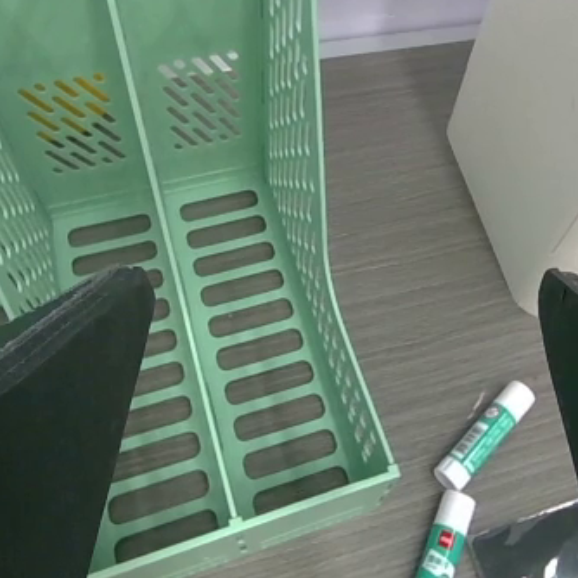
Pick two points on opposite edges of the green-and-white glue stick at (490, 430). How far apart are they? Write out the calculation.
Physical size ≈ 8.2 cm
Edge pixels: (444, 484), (528, 387)
Apparent size = √((528 - 444)² + (484 - 387)²) = 128 px
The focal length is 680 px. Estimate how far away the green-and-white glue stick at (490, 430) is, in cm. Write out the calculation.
Distance from the camera = focal length · physical size / apparent size = 680 · 8.2 / 128 = 43.6 cm
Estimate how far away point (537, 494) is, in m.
0.42
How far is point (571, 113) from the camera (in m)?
0.38
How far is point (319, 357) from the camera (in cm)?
44.6
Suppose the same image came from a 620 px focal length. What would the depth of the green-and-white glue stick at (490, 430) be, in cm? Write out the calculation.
Distance from the camera = focal length · physical size / apparent size = 620 · 8.2 / 128 = 39.7 cm
